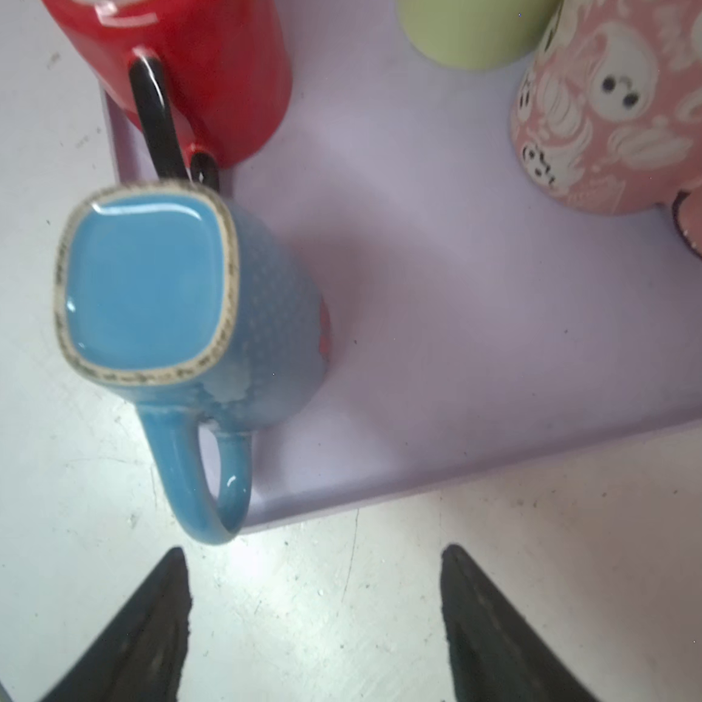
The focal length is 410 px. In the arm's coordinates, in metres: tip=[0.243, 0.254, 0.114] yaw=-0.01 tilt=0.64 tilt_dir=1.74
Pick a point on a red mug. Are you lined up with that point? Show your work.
Red mug: pixel (178, 32)
Where the gripper would land, going straight down: (331, 488)
Offset right in the picture ~ -0.046 m
Offset up in the picture ~ 0.158 m
Picture right, in the arm's axes = (cos(yaw), sin(yaw)) = (cos(-0.01), sin(-0.01)) = (1.000, -0.010)
Picture up, in the arm's axes = (-sin(yaw), cos(yaw)) = (0.010, 1.000)
Move = offset right * picture right + offset up * picture up = -0.046 * (1.000, -0.010) + 0.158 * (0.010, 1.000) = (-0.044, 0.158) m
Goal = tip + move = (0.243, 0.254) + (-0.044, 0.158) = (0.199, 0.412) m
Length of the move = sqrt((-0.044)**2 + 0.158**2) = 0.164 m
Lined up (within 0.02 m)? 0.164 >= 0.02, so no
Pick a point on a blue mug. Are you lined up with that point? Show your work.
Blue mug: pixel (190, 311)
Where the gripper would land, going straight down: (331, 488)
Offset right in the picture ~ -0.027 m
Offset up in the picture ~ 0.057 m
Picture right, in the arm's axes = (cos(yaw), sin(yaw)) = (cos(-0.01), sin(-0.01)) = (1.000, -0.010)
Picture up, in the arm's axes = (-sin(yaw), cos(yaw)) = (0.010, 1.000)
Move = offset right * picture right + offset up * picture up = -0.027 * (1.000, -0.010) + 0.057 * (0.010, 1.000) = (-0.026, 0.057) m
Goal = tip + move = (0.243, 0.254) + (-0.026, 0.057) = (0.217, 0.311) m
Length of the move = sqrt((-0.026)**2 + 0.057**2) = 0.063 m
Lined up (within 0.02 m)? 0.063 >= 0.02, so no
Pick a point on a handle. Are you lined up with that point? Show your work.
Handle: pixel (211, 518)
Where the gripper would land, going straight down: (331, 488)
Offset right in the picture ~ -0.036 m
Offset up in the picture ~ 0.001 m
Picture right, in the arm's axes = (cos(yaw), sin(yaw)) = (cos(-0.01), sin(-0.01)) = (1.000, -0.010)
Picture up, in the arm's axes = (-sin(yaw), cos(yaw)) = (0.010, 1.000)
Move = offset right * picture right + offset up * picture up = -0.036 * (1.000, -0.010) + 0.001 * (0.010, 1.000) = (-0.036, 0.001) m
Goal = tip + move = (0.243, 0.254) + (-0.036, 0.001) = (0.207, 0.255) m
Length of the move = sqrt((-0.036)**2 + 0.001**2) = 0.036 m
Lined up (within 0.02 m)? 0.036 >= 0.02, so no
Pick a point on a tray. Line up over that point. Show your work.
Tray: pixel (538, 328)
Where the gripper would land, going straight down: (331, 488)
Offset right in the picture ~ 0.097 m
Offset up in the picture ~ 0.067 m
Picture right, in the arm's axes = (cos(yaw), sin(yaw)) = (cos(-0.01), sin(-0.01)) = (1.000, -0.010)
Picture up, in the arm's axes = (-sin(yaw), cos(yaw)) = (0.010, 1.000)
Move = offset right * picture right + offset up * picture up = 0.097 * (1.000, -0.010) + 0.067 * (0.010, 1.000) = (0.098, 0.066) m
Goal = tip + move = (0.243, 0.254) + (0.098, 0.066) = (0.341, 0.320) m
Length of the move = sqrt(0.098**2 + 0.066**2) = 0.118 m
Lined up before moving (within 0.02 m)? 0.118 >= 0.02, so no
